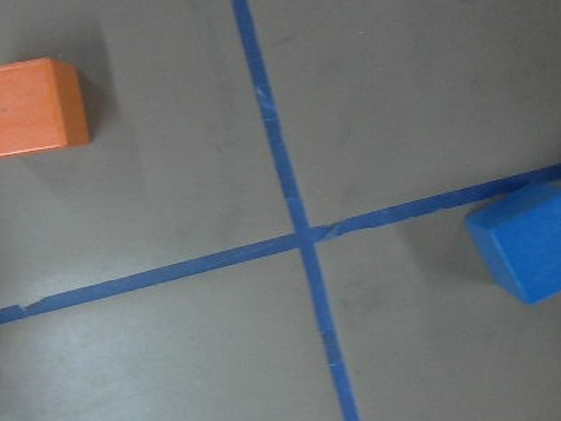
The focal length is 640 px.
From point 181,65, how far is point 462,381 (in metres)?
0.269

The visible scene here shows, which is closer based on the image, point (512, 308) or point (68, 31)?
point (68, 31)

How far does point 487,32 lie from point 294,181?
14.5 cm

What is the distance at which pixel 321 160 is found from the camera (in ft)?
1.318

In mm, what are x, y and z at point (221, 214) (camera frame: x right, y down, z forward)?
(-38, 3, 404)

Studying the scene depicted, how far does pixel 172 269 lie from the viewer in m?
0.408

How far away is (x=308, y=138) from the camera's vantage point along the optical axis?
1.313ft

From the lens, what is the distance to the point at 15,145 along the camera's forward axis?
1.141ft

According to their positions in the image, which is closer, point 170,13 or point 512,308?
point 170,13

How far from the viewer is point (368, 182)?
404mm

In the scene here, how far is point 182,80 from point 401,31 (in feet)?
0.445

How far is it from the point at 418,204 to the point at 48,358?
0.259 metres

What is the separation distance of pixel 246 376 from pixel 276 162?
141mm

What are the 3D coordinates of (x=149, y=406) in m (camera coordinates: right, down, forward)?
(-0.087, 0.130, 0.418)

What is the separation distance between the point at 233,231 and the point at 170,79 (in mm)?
102

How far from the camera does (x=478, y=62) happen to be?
397 mm

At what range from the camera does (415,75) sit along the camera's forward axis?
0.397 meters

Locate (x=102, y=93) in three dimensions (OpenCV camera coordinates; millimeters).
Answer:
(-110, -73, 394)

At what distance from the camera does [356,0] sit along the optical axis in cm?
39.1

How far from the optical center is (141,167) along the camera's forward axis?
400mm
